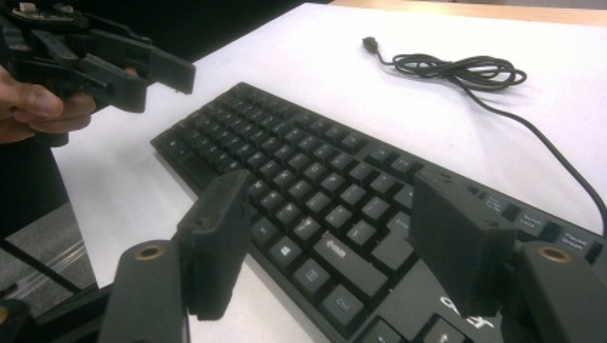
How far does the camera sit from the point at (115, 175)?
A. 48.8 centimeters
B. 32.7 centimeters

B. 32.7 centimeters

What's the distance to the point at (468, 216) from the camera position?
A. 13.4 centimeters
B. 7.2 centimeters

B. 7.2 centimeters

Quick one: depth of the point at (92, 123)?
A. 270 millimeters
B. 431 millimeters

B. 431 millimeters

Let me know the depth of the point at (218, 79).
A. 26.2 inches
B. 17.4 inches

B. 17.4 inches

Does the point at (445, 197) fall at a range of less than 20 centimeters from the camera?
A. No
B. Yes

B. Yes

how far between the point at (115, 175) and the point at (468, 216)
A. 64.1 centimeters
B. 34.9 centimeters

B. 34.9 centimeters

